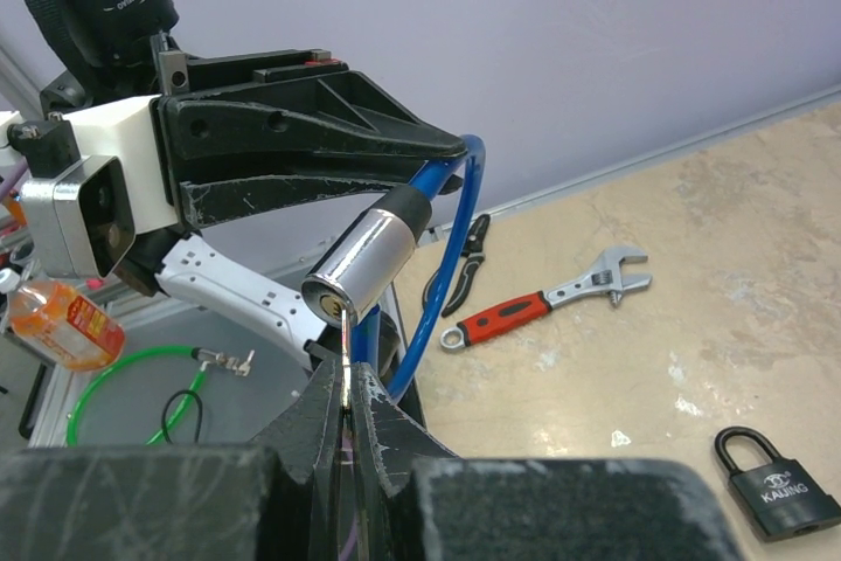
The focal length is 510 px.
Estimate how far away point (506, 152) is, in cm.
71.9
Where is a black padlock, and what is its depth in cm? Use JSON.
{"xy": [780, 496], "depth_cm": 39.0}
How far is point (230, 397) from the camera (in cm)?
67.5
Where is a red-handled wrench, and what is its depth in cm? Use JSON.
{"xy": [501, 318], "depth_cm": 59.2}
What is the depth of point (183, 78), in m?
0.214
